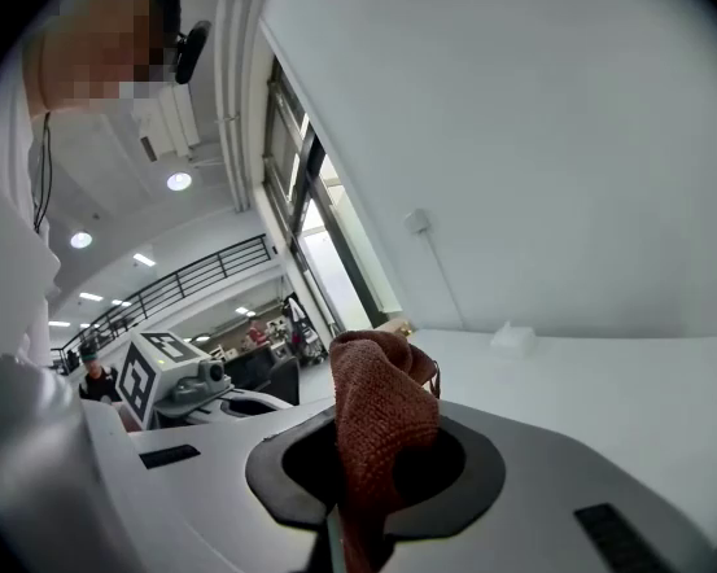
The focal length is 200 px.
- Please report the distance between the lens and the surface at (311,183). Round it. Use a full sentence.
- The surface at (311,183) has a depth from the camera of 2.0 m.
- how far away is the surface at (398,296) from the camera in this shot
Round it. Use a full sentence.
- From where the picture was taken, the surface at (398,296) is about 1.1 m away.
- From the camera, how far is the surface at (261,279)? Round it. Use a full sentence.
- From the lens, the surface at (261,279) is about 4.4 m away.
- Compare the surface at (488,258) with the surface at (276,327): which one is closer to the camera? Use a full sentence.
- Of the surface at (488,258) and the surface at (276,327), the shallower in depth is the surface at (488,258).
